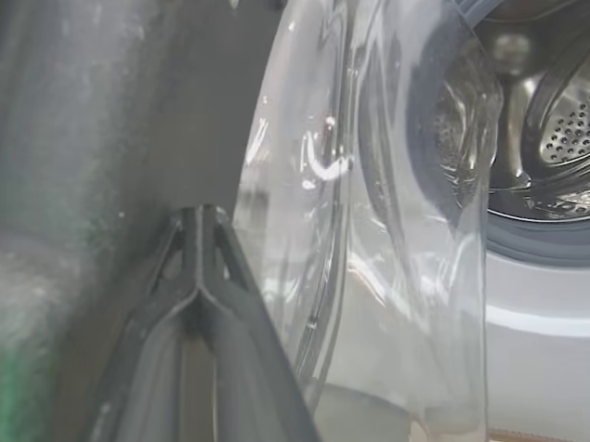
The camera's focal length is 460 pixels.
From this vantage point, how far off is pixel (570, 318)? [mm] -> 589 mm.
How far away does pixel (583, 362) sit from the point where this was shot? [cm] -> 59.8 cm.
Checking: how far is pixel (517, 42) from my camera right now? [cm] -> 80.2 cm.
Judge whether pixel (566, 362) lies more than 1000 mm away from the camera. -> No.
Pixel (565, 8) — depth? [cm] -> 76.0 cm.
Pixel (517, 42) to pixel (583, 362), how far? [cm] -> 50.4 cm.
